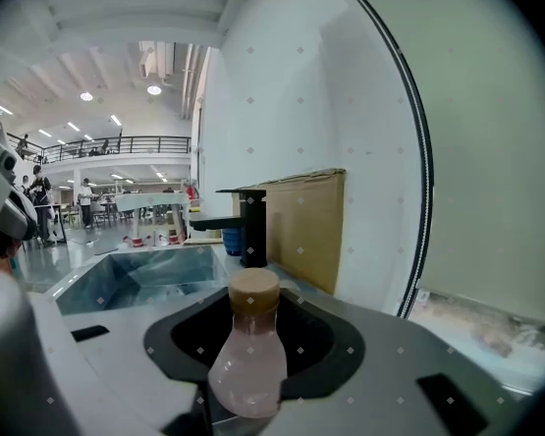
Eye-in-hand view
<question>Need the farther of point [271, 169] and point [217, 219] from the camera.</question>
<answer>Point [271, 169]</answer>
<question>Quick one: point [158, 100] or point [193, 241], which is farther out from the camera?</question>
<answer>Point [158, 100]</answer>
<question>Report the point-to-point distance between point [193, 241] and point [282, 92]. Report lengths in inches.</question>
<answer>21.9 inches</answer>
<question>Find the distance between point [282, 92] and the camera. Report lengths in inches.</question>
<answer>14.3 inches</answer>
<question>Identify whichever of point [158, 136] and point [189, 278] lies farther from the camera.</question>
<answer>Point [158, 136]</answer>
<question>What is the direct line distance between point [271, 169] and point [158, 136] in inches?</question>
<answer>261.4 inches</answer>
